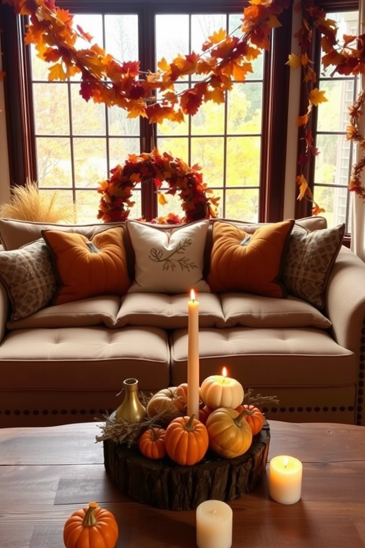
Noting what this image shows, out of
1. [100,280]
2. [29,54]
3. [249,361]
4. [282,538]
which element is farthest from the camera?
[29,54]

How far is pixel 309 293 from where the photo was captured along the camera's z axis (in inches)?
126

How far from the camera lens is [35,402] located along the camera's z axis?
8.98 ft

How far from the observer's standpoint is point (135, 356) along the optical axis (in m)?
2.71

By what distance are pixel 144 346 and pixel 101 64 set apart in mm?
1784

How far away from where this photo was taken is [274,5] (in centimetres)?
369

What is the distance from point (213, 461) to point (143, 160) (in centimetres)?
237

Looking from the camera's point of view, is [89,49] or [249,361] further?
[89,49]

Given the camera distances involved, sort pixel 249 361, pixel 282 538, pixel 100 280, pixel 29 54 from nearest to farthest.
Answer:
pixel 282 538, pixel 249 361, pixel 100 280, pixel 29 54

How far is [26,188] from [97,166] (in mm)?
503

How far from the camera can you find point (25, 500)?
5.75 feet

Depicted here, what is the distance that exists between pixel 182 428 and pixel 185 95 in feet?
8.43

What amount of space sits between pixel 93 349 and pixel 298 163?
6.60 feet

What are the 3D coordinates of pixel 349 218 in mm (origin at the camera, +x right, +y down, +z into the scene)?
(1094, -362, 4126)

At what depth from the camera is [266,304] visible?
10.2 feet

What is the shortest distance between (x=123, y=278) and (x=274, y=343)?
0.90m

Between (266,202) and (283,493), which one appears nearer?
(283,493)

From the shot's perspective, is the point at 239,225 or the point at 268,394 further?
the point at 239,225

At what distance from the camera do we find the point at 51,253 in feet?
10.5

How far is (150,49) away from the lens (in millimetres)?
3985

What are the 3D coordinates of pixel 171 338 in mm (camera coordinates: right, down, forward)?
(-53, 308, 2997)

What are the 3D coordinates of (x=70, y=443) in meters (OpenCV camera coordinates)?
(-0.36, 0.55, 2.04)

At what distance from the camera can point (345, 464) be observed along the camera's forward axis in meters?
1.92
